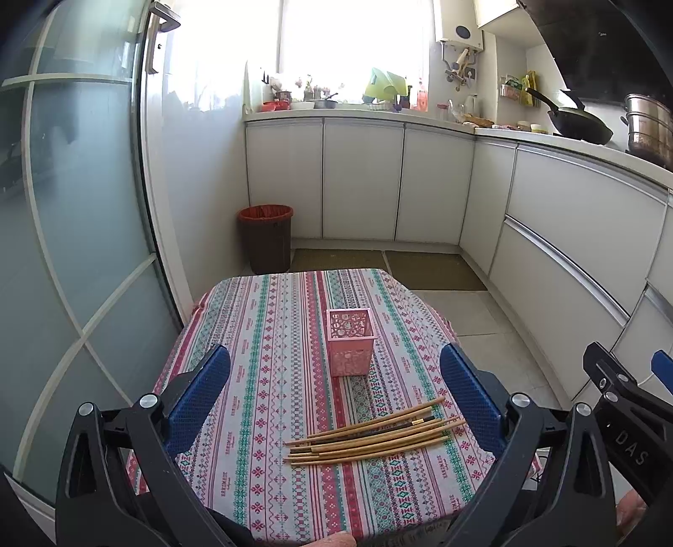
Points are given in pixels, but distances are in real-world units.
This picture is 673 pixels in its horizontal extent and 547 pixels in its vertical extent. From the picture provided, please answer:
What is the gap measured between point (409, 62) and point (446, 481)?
7.076 feet

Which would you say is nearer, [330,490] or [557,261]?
[330,490]

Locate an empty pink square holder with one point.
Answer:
[350,347]

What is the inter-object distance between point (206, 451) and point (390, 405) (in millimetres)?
308

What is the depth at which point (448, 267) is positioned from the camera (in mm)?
1352

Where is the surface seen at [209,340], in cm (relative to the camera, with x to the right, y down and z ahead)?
(-27.5, 14.1, 50.3)

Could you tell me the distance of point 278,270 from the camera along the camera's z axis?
4.124ft

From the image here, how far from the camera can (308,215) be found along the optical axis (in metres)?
1.371

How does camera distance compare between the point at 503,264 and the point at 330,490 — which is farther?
the point at 503,264

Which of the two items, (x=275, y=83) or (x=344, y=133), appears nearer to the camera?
(x=344, y=133)

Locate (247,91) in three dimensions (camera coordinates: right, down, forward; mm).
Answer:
(-452, -927, 1010)

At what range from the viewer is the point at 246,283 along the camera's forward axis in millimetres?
698

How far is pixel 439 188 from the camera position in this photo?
1267 mm

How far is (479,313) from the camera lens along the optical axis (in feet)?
3.305

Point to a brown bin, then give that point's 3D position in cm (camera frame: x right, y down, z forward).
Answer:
[266,237], at (-31.8, -16.7, 113.4)

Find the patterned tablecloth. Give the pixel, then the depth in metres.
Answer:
[269,378], 0.431 metres

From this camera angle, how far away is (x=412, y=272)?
130.4cm

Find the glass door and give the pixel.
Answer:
[75, 235]

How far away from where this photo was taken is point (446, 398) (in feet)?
1.282

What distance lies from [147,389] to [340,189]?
1200 mm

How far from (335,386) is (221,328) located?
0.965ft
